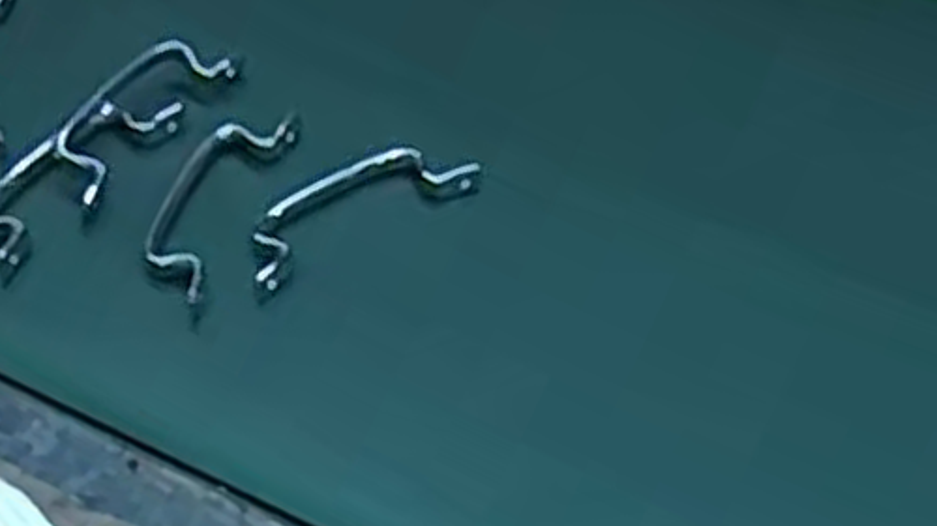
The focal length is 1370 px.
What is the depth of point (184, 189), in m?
0.647
